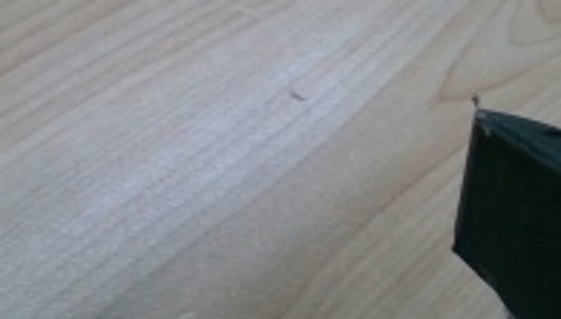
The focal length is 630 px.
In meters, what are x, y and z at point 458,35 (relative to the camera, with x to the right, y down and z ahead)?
(0.047, -0.034, 0.178)

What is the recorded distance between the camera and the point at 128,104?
14.8 centimetres

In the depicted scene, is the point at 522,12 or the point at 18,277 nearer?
the point at 18,277

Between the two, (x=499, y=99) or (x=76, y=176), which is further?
(x=499, y=99)

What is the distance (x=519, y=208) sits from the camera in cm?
9.0

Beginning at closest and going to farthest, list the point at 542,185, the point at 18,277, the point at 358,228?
1. the point at 542,185
2. the point at 18,277
3. the point at 358,228

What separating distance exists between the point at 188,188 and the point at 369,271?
4.2 centimetres

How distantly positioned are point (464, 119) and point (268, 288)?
67mm

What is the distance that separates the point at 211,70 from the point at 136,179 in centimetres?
3.7

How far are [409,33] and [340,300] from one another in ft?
0.26

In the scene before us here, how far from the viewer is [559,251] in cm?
8.4

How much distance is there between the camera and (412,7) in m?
0.18

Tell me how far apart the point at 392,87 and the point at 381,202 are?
33mm

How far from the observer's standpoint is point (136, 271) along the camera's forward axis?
0.417 feet

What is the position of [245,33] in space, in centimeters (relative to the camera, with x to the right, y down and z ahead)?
(-0.9, -3.4, 16.6)

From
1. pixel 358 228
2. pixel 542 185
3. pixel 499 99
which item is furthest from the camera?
pixel 499 99

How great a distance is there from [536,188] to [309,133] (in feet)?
0.23

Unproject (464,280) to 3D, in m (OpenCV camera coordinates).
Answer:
(0.037, 0.024, 0.140)

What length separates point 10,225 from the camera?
0.416ft

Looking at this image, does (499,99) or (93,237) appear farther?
(499,99)

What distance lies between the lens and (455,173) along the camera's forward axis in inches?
6.06

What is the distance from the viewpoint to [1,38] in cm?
15.2

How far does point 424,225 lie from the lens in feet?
0.48
